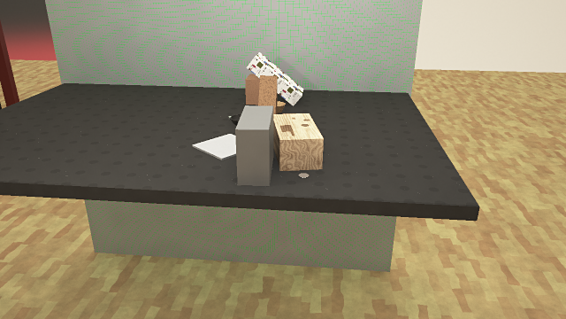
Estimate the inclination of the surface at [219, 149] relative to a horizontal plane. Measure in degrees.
Approx. 0 degrees.
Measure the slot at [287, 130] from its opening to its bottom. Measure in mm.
Approx. 14 millimeters.
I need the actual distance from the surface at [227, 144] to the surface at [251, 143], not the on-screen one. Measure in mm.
Approx. 219 millimeters.
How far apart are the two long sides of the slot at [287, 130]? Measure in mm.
Approx. 23 millimeters.
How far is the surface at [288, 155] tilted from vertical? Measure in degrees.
Approx. 0 degrees.
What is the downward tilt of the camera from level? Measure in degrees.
Approx. 23 degrees.
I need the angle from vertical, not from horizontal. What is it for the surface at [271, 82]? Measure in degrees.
Approx. 41 degrees.
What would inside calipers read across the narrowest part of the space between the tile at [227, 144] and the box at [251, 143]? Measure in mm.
Approx. 14 millimeters.
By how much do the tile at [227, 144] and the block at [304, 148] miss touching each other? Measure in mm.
Approx. 28 millimeters.
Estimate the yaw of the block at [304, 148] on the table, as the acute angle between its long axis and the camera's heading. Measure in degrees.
Approx. 7 degrees.
